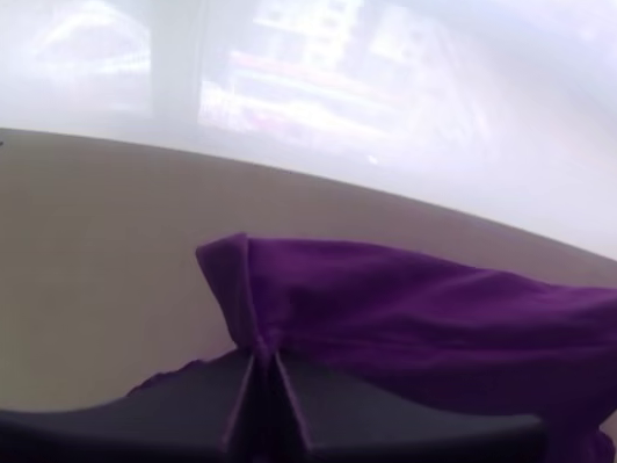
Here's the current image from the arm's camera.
Which is closest to the camera between the surface at x=225, y=93 and the surface at x=480, y=199?
=> Out of the surface at x=225, y=93 and the surface at x=480, y=199, closest to the camera is the surface at x=225, y=93.
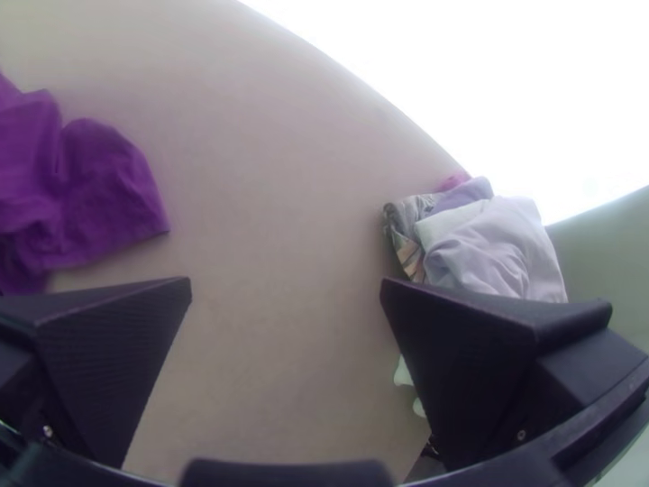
Which is closest to the camera between the surface at x=48, y=126 and the surface at x=487, y=78?
=> Out of the surface at x=48, y=126 and the surface at x=487, y=78, closest to the camera is the surface at x=48, y=126.
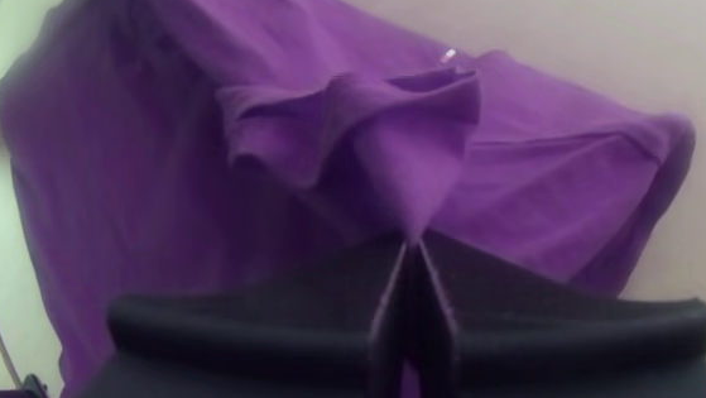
Which is closest to the camera between the surface at x=555, y=89 and the shirt seen at x=150, y=125?
=> Out of the surface at x=555, y=89 and the shirt seen at x=150, y=125, closest to the camera is the surface at x=555, y=89.
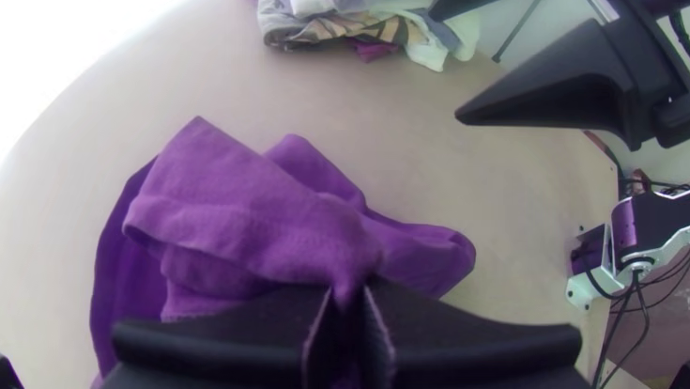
Which is closest to the camera between the surface at x=345, y=167 and the t-shirt seen at x=247, y=226?
=> Out of the surface at x=345, y=167 and the t-shirt seen at x=247, y=226, closest to the camera is the t-shirt seen at x=247, y=226.
